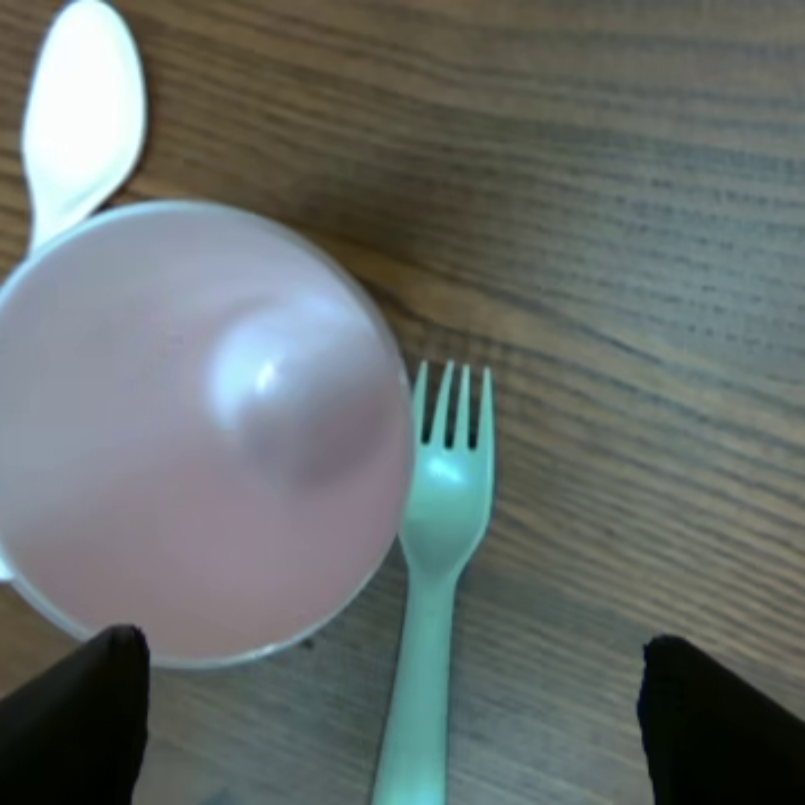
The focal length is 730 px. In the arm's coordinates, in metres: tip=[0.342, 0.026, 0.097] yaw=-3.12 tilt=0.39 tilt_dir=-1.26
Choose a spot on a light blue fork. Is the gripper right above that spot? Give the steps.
Light blue fork: pixel (450, 499)
Where the gripper would land: (440, 504)
Offset right in the image ~ 0.002 m
Offset up in the image ~ 0.001 m
Image right, in the arm's axes = (cos(yaw), sin(yaw)) = (cos(-3.12), sin(-3.12)) = (-1.000, -0.022)
Image up, in the arm's axes = (-sin(yaw), cos(yaw)) = (0.022, -1.000)
Move = offset right * image right + offset up * image up = 0.002 * (-1.000, -0.022) + 0.001 * (0.022, -1.000) = (-0.002, -0.001) m
Target = tip + move = (0.342, 0.026) + (-0.002, -0.001) = (0.340, 0.025) m
Length of the move = sqrt((-0.002)**2 + (-0.001)**2) = 0.002 m
Lined up (within 0.02 m)? 0.002 < 0.02, so yes
